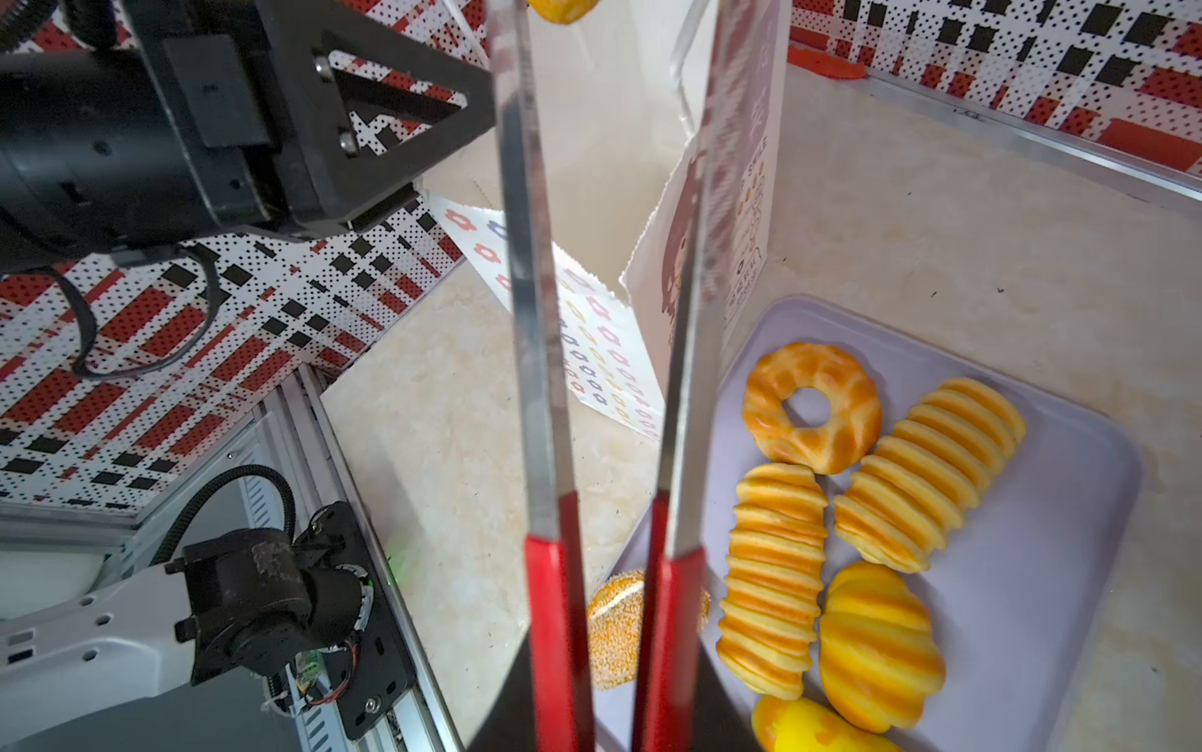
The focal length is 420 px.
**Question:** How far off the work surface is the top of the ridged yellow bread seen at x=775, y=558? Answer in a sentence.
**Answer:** Its top is 4.5 centimeters up.

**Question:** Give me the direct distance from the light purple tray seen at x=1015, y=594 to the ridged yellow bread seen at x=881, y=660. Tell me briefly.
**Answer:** Straight line: 11.4 centimeters.

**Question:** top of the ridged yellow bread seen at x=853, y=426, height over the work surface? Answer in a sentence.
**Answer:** Its top is 3.0 centimeters up.

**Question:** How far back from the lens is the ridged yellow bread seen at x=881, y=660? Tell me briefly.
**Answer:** Roughly 25.2 centimeters.

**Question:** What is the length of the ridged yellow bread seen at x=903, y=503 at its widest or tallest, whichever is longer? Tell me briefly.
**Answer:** Looks like 14.6 centimeters.

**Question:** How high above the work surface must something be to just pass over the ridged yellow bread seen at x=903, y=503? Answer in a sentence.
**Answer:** It reaches 4.4 centimeters.

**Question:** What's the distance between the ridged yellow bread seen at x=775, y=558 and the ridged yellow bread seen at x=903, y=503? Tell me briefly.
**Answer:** Best guess: 9.1 centimeters.

